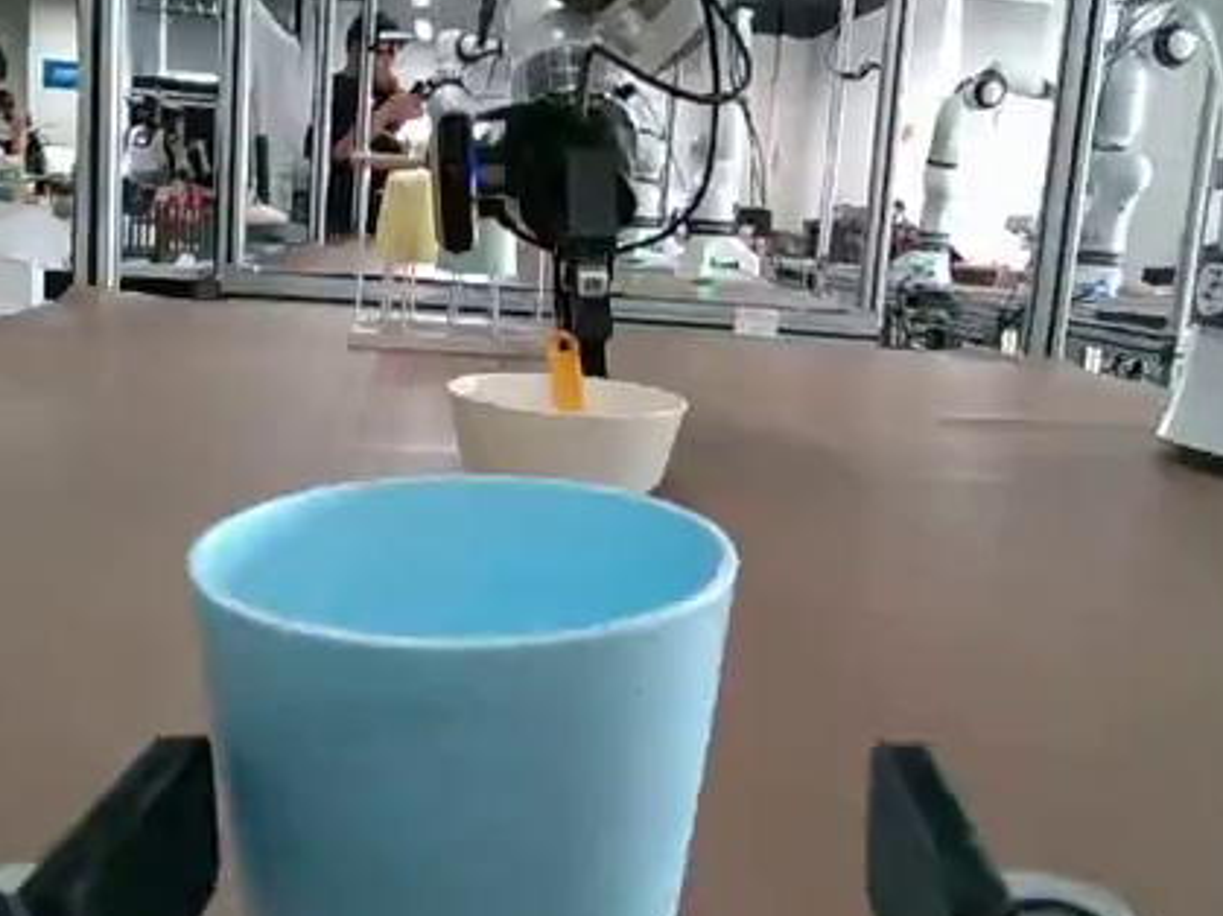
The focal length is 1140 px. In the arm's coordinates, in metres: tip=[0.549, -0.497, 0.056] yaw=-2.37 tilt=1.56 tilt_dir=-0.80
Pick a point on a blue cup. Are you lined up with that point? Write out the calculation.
Blue cup: pixel (465, 751)
Spot straight below the gripper: below the picture
Gap right in the picture ≈ -0.008 m
Gap up in the picture ≈ -0.030 m, after correcting for the viewing angle (in raw pixels, the point is above the landing spot)
Picture right, in the arm's axes = (cos(yaw), sin(yaw)) = (cos(-2.37), sin(-2.37)) = (-0.717, -0.697)
Picture up, in the arm's axes = (-sin(yaw), cos(yaw)) = (0.697, -0.717)
Move = gap right * picture right + gap up * picture up = -0.008 * (-0.717, -0.697) + (-0.030) * (0.697, -0.717) = (-0.015, 0.027) m
New position = tip + move = (0.549, -0.497) + (-0.015, 0.027) = (0.534, -0.470) m
Distance to move = sqrt((-0.015)^2 + 0.027^2) = 0.031 m
Lined up (within 0.02 m)? 0.031 >= 0.02, so no
